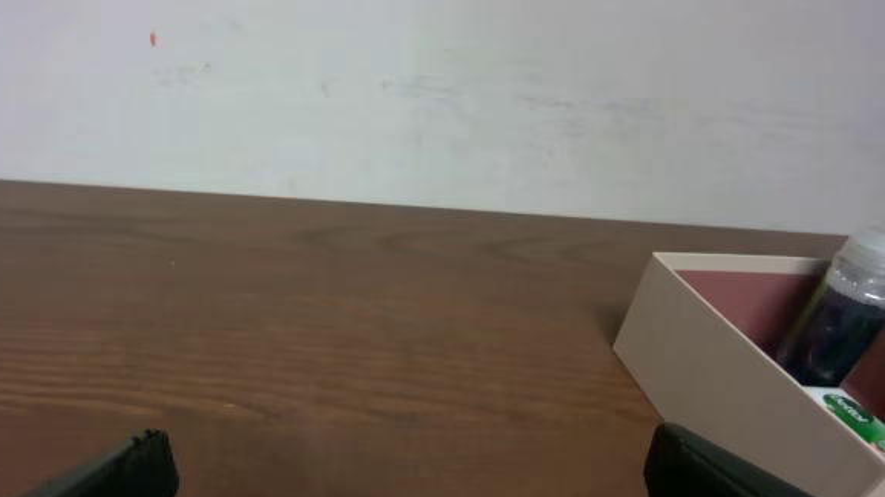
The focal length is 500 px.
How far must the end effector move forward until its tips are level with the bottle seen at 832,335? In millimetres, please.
229

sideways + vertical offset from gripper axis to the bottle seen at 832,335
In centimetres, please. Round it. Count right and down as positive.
31, 12

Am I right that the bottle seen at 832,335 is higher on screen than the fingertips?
yes

